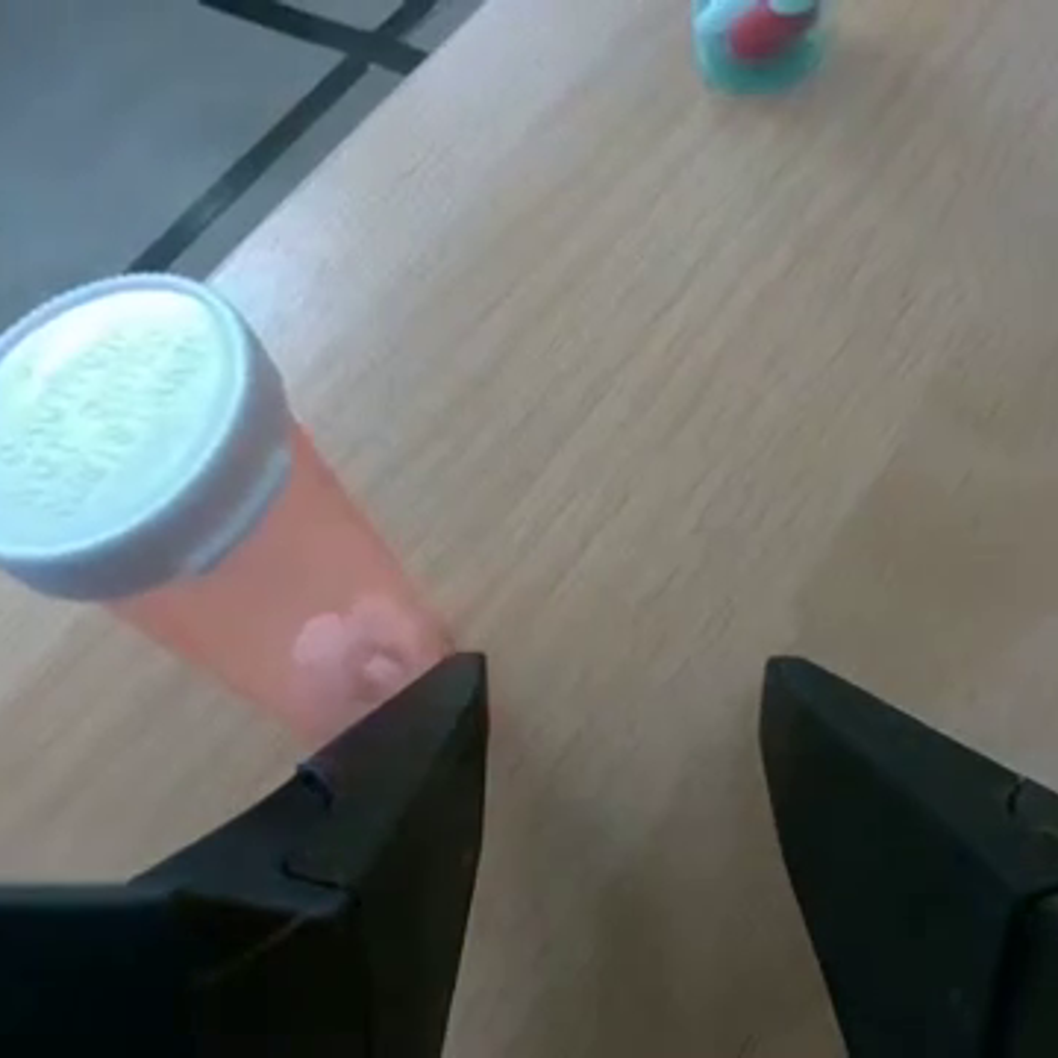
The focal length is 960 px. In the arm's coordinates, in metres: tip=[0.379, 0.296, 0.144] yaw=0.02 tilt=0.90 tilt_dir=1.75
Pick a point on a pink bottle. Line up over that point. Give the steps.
Pink bottle: pixel (183, 512)
Going straight down, the gripper lands at: (648, 716)
Offset right in the picture ≈ -0.025 m
Offset up in the picture ≈ -0.004 m
Picture right, in the arm's axes = (cos(yaw), sin(yaw)) = (cos(0.02), sin(0.02)) = (1.000, 0.020)
Picture up, in the arm's axes = (-sin(yaw), cos(yaw)) = (-0.020, 1.000)
Move = offset right × picture right + offset up × picture up = -0.025 × (1.000, 0.020) + (-0.004) × (-0.020, 1.000) = (-0.025, -0.005) m
New position = tip + move = (0.379, 0.296) + (-0.025, -0.005) = (0.354, 0.291) m
Length of the move = √((-0.025)² + (-0.005)²) = 0.025 m
Lined up before moving (within 0.02 m)? 0.025 ≥ 0.02, so no
